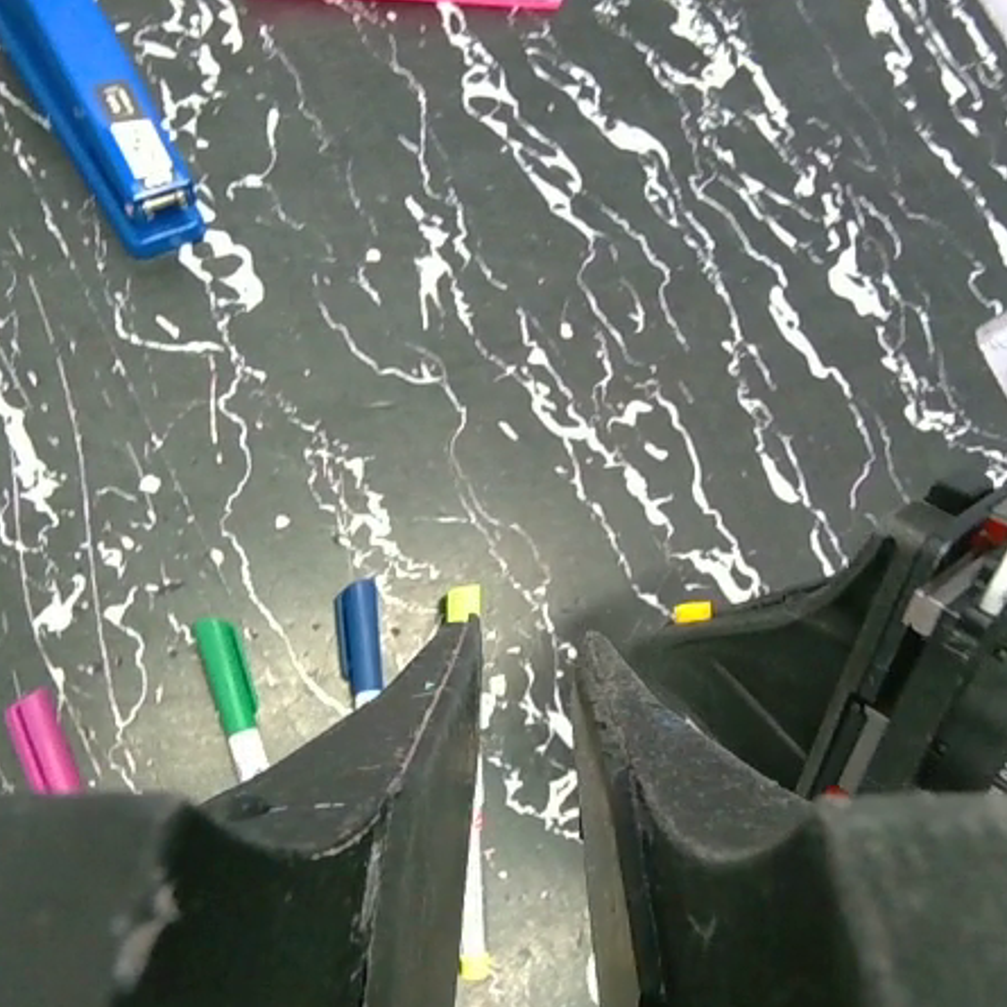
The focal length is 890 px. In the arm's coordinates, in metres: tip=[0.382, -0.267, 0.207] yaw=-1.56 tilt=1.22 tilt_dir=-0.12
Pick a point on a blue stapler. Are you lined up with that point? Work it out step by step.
Blue stapler: pixel (55, 32)
Where the gripper would land, going straight down: (346, 746)
Gap right in the image ≈ -0.128 m
Gap up in the image ≈ 0.236 m
Image right, in the arm's axes = (cos(yaw), sin(yaw)) = (cos(-1.56), sin(-1.56)) = (0.011, -1.000)
Image up, in the arm's axes = (-sin(yaw), cos(yaw)) = (1.000, 0.011)
Move = gap right × image right + gap up × image up = -0.128 × (0.011, -1.000) + 0.236 × (1.000, 0.011) = (0.235, 0.131) m
Goal = tip + move = (0.382, -0.267) + (0.235, 0.131) = (0.617, -0.136) m
Length of the move = √(0.235² + 0.131²) = 0.269 m
Lined up (within 0.02 m)? 0.269 ≥ 0.02, so no
